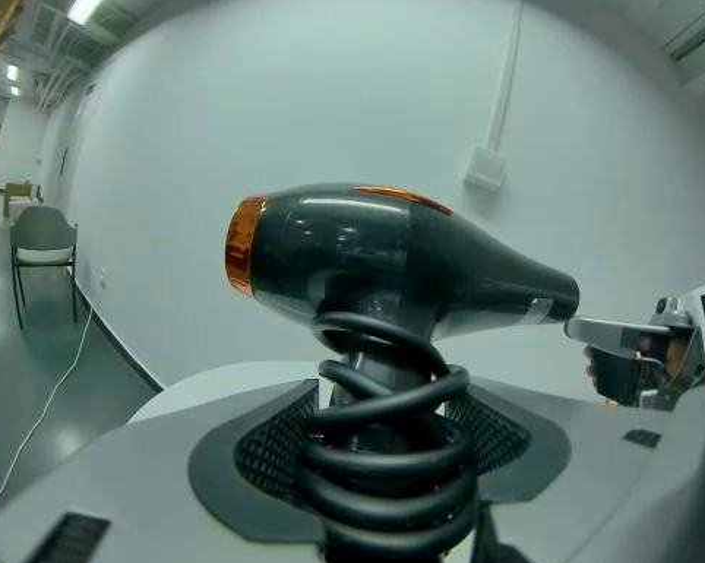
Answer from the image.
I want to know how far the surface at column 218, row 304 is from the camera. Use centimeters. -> 72.2 centimeters
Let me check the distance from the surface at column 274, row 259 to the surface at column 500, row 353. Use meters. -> 0.635 meters
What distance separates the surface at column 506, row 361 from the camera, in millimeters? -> 504 millimeters
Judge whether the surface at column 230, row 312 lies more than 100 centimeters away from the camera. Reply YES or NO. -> NO
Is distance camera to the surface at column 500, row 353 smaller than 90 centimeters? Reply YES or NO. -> YES
